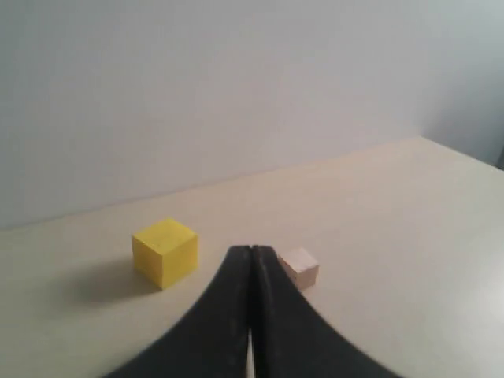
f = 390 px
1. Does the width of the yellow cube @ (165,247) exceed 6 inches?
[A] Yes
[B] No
[B]
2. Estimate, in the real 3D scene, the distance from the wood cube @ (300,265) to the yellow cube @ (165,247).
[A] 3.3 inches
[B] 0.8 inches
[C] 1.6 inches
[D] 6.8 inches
[D]
